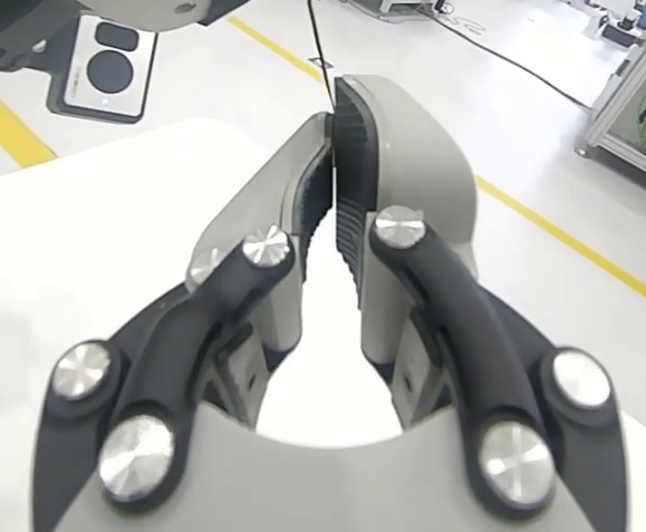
So is the point at (19, 103) further from the camera than 2000 millimeters, would you say?
a) Yes
b) No

b

what's the real distance the point at (618, 325) to the point at (152, 336)
a) 1123 millimeters
b) 2091 millimeters
c) 324 millimeters
d) 603 millimeters

b

Depth to the point at (158, 418), please.
a) 111 millimeters
b) 180 millimeters
c) 69 millimeters

c

please estimate depth for the point at (218, 308)
a) 22 millimeters
b) 81 millimeters
c) 12 millimeters
d) 42 millimeters

b

